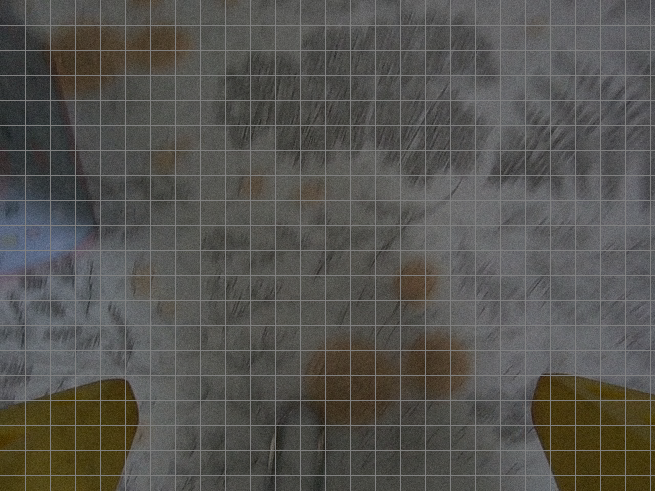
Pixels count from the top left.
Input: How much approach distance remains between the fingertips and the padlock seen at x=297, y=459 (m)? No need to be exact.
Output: Estimated 0.05 m.
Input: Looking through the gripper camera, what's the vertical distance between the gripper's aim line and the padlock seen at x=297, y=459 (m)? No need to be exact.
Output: A correction of 0.09 m down.
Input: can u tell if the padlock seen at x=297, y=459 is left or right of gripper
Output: Hmm, left.
